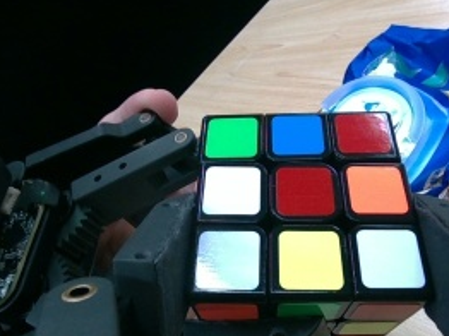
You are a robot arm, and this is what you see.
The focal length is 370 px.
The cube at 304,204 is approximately 52 mm in width.
